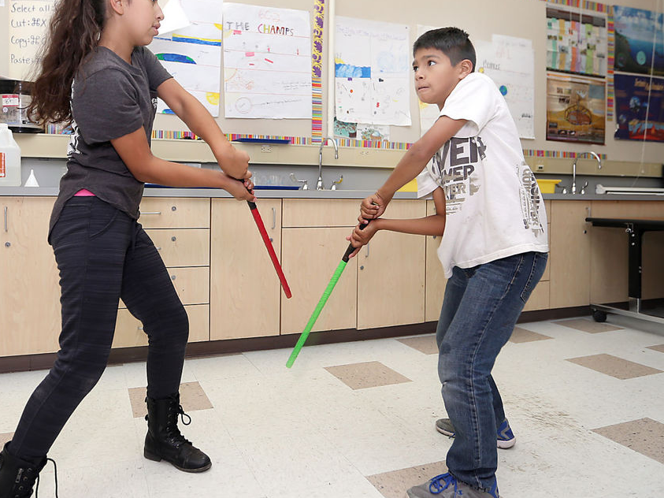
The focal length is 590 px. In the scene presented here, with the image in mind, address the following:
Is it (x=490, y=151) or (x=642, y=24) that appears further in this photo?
(x=642, y=24)

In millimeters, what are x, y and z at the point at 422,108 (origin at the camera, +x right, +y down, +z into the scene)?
(563, -872, 3692)

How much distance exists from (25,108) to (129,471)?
1897mm

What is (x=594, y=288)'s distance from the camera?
12.1ft

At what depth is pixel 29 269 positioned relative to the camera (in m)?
2.41

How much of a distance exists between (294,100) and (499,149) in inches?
84.4

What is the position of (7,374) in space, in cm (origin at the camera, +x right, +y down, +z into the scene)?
(-132, 51, 243)

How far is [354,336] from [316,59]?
159 centimetres

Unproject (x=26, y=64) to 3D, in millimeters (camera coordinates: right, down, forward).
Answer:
(-1450, -877, 2842)

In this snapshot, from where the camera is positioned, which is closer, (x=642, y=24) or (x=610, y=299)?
(x=610, y=299)

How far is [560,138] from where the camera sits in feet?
13.7

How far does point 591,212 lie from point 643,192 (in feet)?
2.02

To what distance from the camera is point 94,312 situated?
1233 millimetres

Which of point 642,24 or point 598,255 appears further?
point 642,24

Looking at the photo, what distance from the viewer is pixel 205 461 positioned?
1.55m

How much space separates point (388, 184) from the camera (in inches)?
56.9

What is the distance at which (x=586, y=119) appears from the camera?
4.27 meters

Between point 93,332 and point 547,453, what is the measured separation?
1.26 meters

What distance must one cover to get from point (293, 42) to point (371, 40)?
50 cm

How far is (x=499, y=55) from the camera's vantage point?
396 cm

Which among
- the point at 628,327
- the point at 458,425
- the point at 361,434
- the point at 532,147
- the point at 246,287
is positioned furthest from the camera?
the point at 532,147

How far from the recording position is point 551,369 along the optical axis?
2561mm

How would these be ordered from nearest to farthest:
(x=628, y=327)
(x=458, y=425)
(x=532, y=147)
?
(x=458, y=425), (x=628, y=327), (x=532, y=147)
